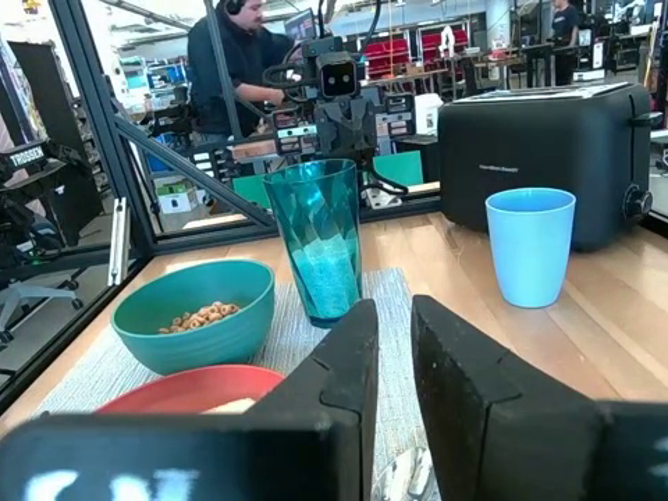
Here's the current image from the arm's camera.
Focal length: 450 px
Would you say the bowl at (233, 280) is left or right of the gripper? left
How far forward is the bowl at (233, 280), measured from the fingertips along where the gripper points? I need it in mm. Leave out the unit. 352
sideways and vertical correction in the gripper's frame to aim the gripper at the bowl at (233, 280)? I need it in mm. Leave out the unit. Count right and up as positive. (-129, -149)
